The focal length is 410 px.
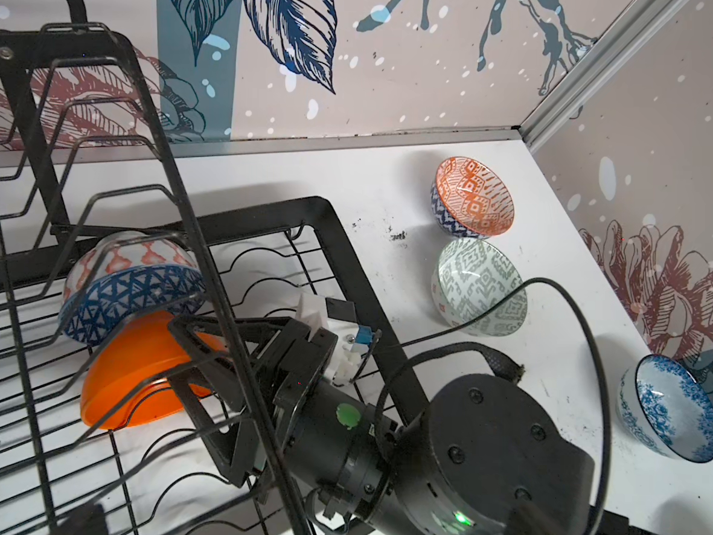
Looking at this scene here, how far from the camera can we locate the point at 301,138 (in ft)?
1.961

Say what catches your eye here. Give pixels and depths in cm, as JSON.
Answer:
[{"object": "plain orange bowl", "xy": [129, 380], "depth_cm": 24.9}, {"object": "dark-blue geometric bowl", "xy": [128, 297], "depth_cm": 28.3}]

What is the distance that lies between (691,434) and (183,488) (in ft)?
1.937

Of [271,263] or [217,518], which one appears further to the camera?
[271,263]

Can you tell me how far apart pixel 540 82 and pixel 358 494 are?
0.711m

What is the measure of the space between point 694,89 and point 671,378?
0.365 meters

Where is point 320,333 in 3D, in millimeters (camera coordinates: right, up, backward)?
(-24, -38, -250)

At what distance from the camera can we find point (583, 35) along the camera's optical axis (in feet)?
2.218

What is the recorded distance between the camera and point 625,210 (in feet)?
2.360

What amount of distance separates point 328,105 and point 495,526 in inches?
20.71

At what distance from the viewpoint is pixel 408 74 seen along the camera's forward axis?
1.957 feet

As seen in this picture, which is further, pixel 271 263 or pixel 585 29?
pixel 585 29

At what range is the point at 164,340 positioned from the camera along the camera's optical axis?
265 millimetres

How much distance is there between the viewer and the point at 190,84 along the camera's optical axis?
0.456 metres

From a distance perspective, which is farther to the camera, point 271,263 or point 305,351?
point 271,263

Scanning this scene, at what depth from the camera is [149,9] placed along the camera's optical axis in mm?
378

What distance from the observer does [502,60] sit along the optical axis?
25.59 inches

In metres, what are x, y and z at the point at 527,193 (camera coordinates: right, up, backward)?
(0.269, 0.109, -0.706)
